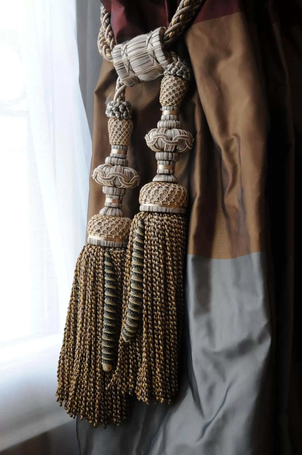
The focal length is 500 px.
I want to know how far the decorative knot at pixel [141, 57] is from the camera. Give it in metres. Approximately 0.429 metres
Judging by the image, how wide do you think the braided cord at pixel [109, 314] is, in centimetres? Approximately 1.0 centimetres
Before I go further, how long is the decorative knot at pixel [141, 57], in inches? Approximately 2.2 inches
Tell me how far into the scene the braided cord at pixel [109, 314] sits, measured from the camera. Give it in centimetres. Approximately 42.8 centimetres
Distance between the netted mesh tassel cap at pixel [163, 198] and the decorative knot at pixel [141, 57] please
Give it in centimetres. Approximately 12.4 centimetres
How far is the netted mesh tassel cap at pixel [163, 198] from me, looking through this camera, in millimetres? Approximately 414 millimetres
